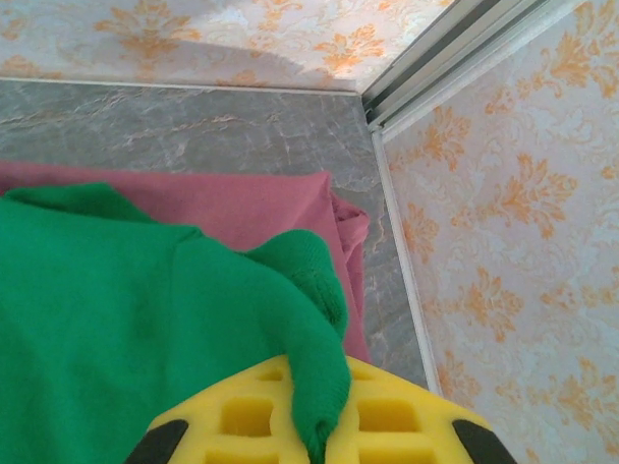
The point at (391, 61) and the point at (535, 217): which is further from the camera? It would be the point at (391, 61).
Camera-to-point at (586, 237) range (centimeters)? Around 23.9 centimetres.
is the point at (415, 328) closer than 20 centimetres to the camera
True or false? False.
